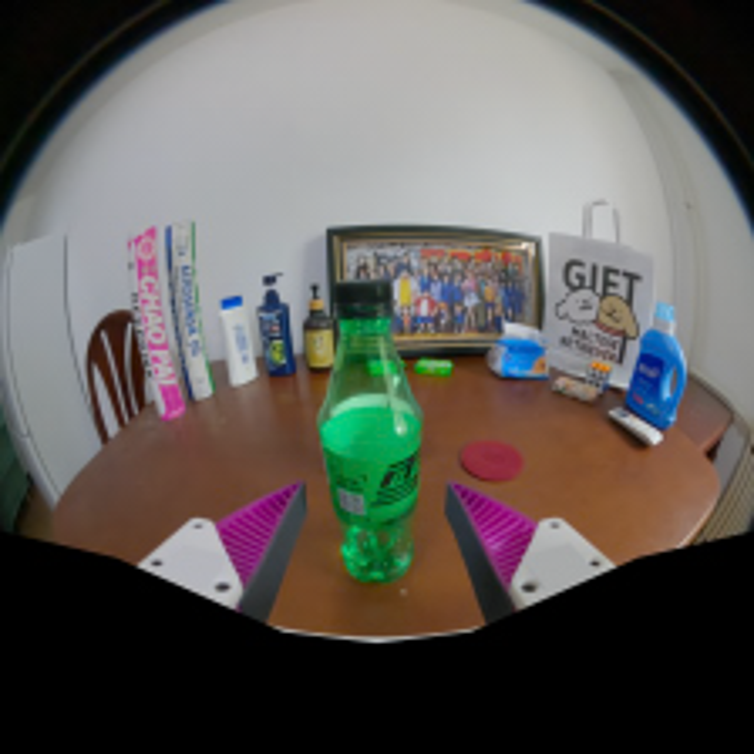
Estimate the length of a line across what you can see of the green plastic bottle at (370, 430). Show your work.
Actual span ≈ 5.4 cm
Edge pixels: (321, 430), (419, 430)
Span in the image = 419 - 321 = 98 px
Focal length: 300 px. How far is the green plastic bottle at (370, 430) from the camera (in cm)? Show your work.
Depth = focal length · actual span / span in the image = 300 · 5.4 / 98 = 16.5 cm
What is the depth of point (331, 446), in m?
0.160
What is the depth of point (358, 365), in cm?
15.3
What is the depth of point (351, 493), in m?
0.164
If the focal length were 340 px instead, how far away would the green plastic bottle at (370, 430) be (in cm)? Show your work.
Depth = focal length · actual span / span in the image = 340 · 5.4 / 98 = 18.7 cm
